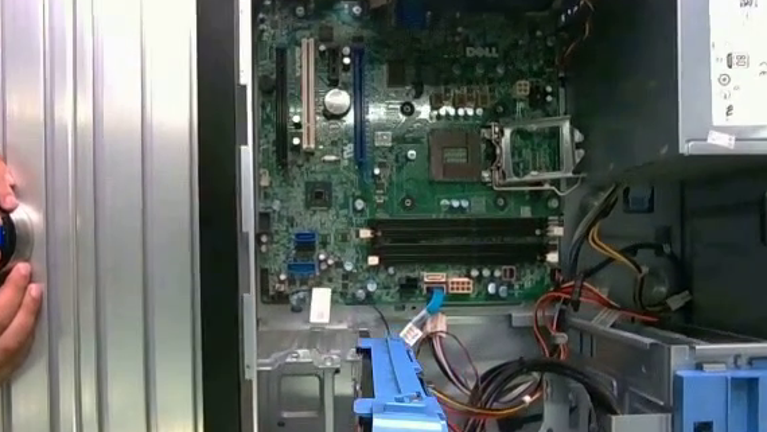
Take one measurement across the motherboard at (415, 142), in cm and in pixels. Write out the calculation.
Real size ≈ 21.9 cm
Endpoints: (415, 30), (415, 302)
Size in pixels = 302 - 30 = 272 px
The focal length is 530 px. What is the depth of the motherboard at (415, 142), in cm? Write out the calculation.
Depth = focal length · real size / size in pixels = 530 · 21.9 / 272 = 42.7 cm
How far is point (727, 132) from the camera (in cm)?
29.0
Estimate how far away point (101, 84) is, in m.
0.43
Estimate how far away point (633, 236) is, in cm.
44.5
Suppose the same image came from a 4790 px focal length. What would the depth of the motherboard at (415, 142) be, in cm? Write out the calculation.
Depth = focal length · real size / size in pixels = 4790 · 21.9 / 272 = 385.7 cm
